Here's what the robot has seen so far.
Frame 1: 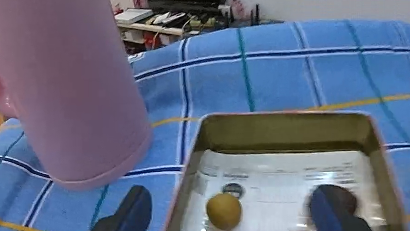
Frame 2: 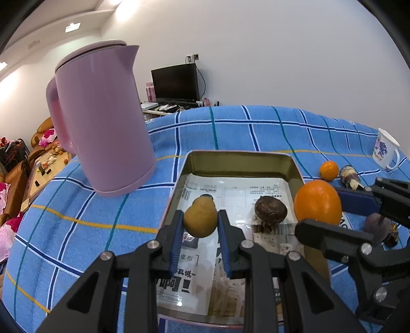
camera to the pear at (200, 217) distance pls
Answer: 10.5 cm
